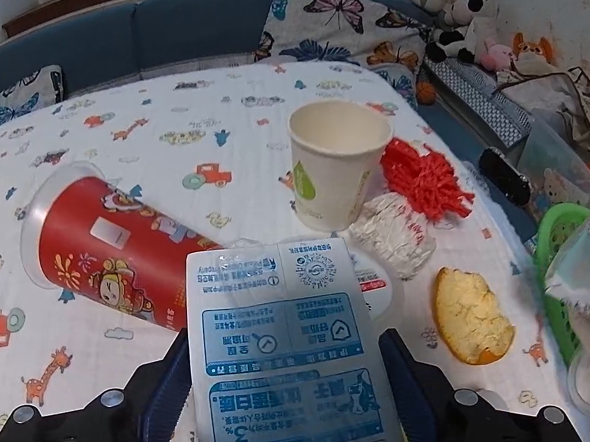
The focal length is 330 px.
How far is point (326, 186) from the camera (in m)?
0.213
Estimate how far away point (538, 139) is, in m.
0.615
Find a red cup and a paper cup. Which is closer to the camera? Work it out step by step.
Red cup: at (90, 240), depth ≈ 15.5 cm
Paper cup: at (339, 141), depth ≈ 23.7 cm
Comparison: 15.5 < 23.7
Closer to the camera: red cup
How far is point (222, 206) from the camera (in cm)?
26.8
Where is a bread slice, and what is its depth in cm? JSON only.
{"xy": [478, 334], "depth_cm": 18.4}
